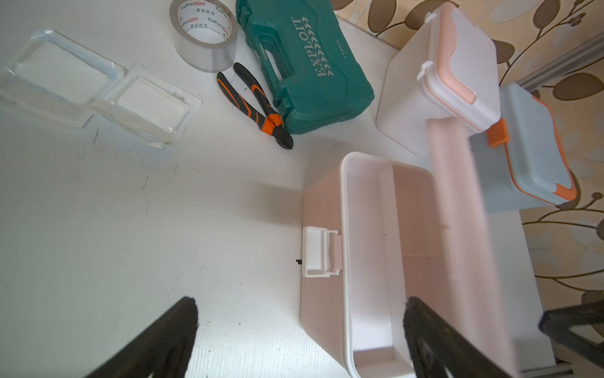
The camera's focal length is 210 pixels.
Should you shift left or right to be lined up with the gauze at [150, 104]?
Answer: Left
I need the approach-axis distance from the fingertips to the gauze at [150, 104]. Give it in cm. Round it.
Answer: About 26 cm
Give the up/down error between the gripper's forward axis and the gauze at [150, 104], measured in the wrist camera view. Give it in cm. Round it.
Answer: 5 cm up
